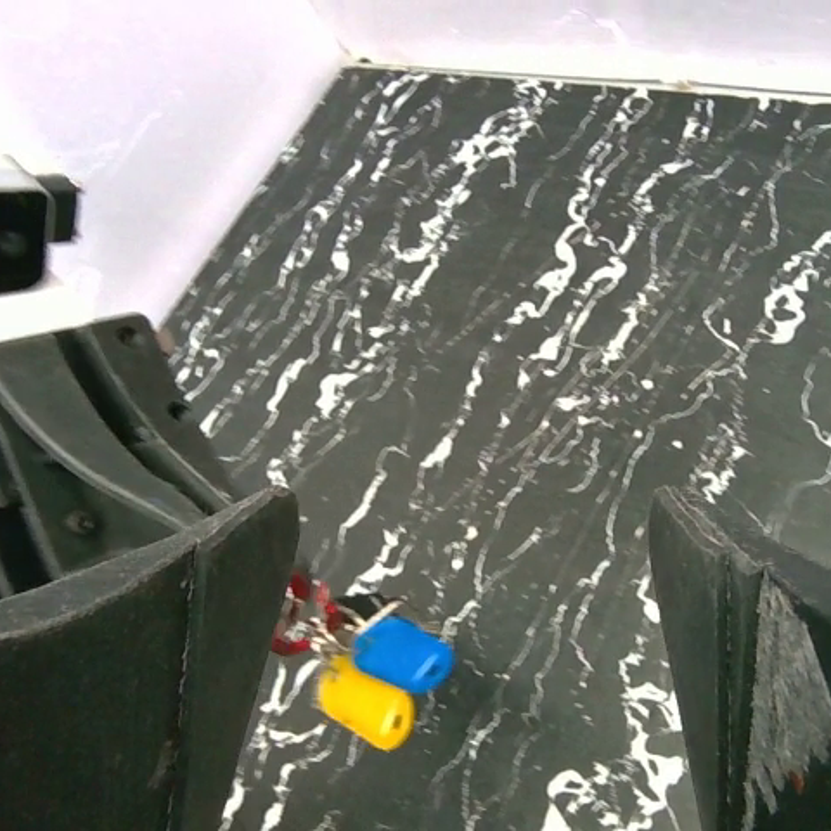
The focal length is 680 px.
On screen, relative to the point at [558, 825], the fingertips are higher.
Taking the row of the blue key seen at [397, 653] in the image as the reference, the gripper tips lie above it.
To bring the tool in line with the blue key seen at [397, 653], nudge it left.
